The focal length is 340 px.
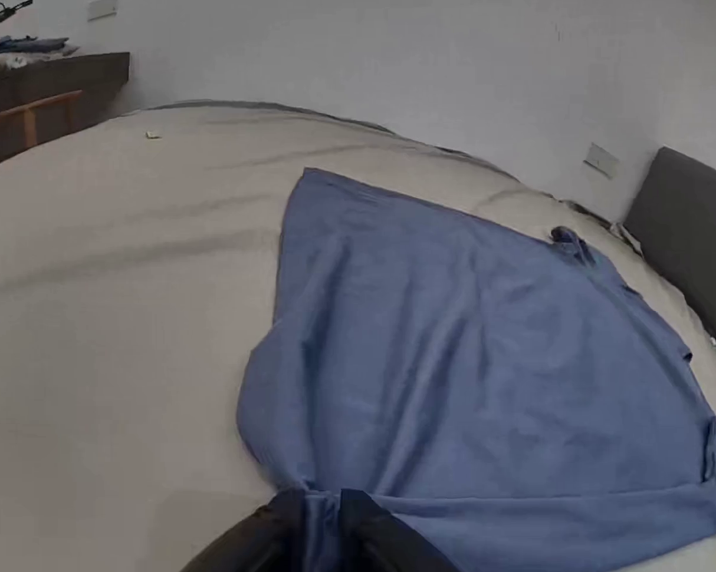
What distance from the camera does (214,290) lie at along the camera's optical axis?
0.215 metres

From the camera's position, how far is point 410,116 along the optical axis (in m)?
1.189

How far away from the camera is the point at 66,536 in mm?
70

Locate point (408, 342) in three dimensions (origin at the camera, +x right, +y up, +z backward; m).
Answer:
(0.033, -0.036, -0.211)

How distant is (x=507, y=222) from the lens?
558 mm

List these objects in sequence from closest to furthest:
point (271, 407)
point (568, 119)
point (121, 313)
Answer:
point (271, 407) → point (121, 313) → point (568, 119)

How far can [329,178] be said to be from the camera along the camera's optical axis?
461 millimetres

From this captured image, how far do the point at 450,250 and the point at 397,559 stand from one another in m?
0.319

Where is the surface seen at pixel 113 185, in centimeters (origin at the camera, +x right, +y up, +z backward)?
(-29.5, 14.0, -33.6)

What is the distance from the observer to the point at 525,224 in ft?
1.998

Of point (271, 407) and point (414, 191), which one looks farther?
point (414, 191)

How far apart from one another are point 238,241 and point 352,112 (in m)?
1.114

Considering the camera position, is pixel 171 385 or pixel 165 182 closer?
pixel 171 385

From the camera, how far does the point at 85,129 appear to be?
2.062 feet

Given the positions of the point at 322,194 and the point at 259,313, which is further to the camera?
the point at 322,194

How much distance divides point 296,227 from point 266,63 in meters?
1.146

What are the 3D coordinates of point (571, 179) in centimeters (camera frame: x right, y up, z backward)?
(90.9, 48.9, -123.2)

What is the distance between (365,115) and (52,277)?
48.23 inches

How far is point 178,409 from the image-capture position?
0.453 ft

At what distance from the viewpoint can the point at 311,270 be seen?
0.830 ft

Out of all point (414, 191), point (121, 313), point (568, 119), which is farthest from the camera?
point (568, 119)

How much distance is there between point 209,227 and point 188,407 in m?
0.191

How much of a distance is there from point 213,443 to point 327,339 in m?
0.093
